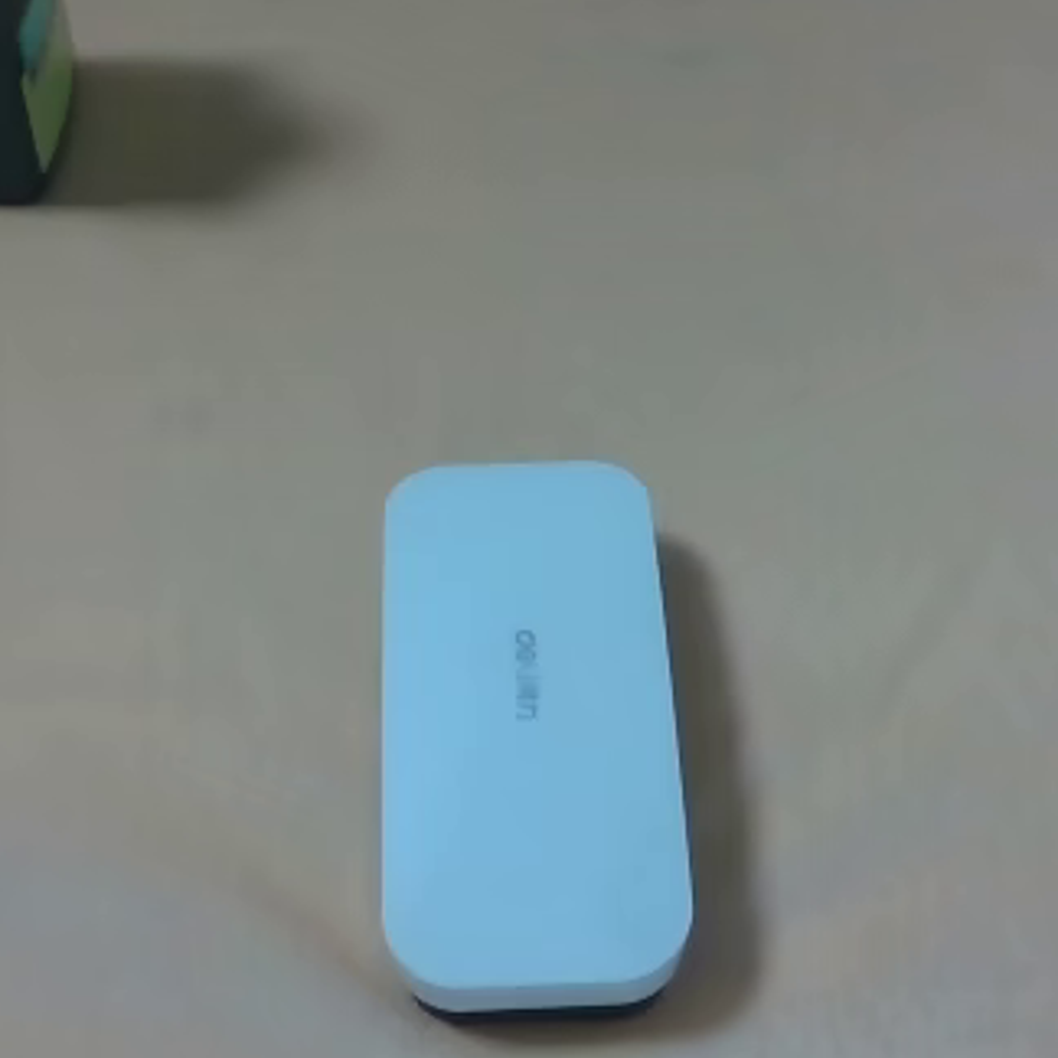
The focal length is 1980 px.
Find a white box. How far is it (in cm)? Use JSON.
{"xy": [527, 733], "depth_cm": 38.5}
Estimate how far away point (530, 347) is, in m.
0.492
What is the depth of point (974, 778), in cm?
41.0
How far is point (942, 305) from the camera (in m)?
0.501
